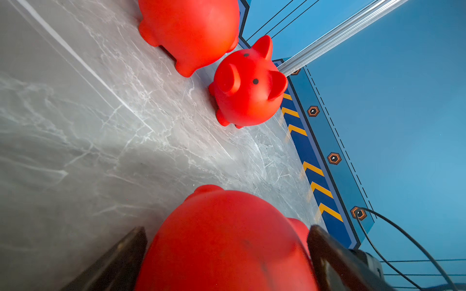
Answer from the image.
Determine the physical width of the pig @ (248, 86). 9.0 cm
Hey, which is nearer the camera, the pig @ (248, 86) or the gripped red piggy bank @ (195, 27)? the gripped red piggy bank
